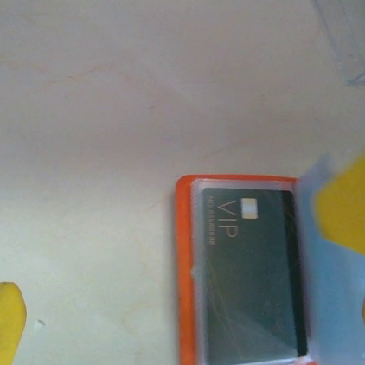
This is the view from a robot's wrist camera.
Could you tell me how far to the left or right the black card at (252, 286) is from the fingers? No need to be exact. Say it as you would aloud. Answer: three centimetres to the right
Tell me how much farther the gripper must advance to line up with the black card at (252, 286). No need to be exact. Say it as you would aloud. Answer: six centimetres
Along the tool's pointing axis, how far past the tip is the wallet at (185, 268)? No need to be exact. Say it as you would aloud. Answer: seven centimetres
